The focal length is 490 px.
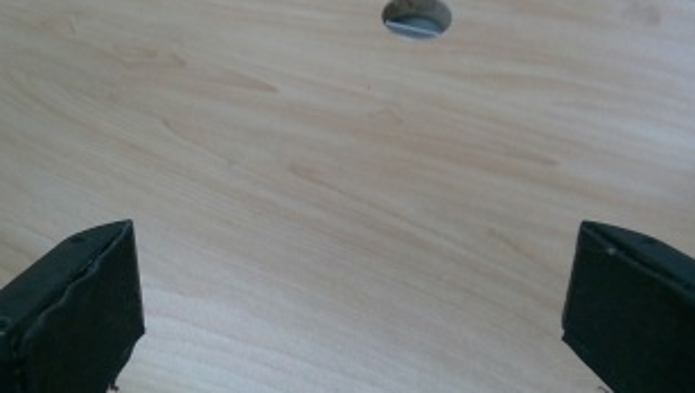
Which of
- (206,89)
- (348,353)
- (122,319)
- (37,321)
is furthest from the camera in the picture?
(206,89)

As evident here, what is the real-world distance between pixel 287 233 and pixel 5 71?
250 millimetres

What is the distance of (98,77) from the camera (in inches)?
12.96

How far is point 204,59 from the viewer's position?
0.339 meters

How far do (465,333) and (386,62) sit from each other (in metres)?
0.187

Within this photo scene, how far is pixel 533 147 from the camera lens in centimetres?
29.4

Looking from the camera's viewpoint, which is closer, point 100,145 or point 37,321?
point 37,321

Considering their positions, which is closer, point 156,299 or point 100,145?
point 156,299

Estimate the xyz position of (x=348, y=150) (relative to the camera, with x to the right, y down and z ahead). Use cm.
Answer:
(0.0, -2.7, 29.4)

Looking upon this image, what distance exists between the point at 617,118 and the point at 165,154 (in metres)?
0.273

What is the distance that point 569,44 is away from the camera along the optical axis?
34.3 cm

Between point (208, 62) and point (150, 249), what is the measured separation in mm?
146

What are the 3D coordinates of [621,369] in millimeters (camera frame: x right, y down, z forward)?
(46, 29, 85)

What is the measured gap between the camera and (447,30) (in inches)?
13.88

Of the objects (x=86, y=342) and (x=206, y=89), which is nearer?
(x=86, y=342)

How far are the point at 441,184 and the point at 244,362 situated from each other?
0.142 metres

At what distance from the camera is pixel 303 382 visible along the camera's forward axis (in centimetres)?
22.2

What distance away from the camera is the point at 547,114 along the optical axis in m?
0.309

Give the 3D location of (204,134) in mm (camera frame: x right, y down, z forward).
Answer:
(-90, -39, 301)

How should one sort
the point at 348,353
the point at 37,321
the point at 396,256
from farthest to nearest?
the point at 396,256
the point at 348,353
the point at 37,321

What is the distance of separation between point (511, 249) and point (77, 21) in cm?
34.9

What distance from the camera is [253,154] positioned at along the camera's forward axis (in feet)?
0.959

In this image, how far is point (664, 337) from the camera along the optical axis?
0.251 feet
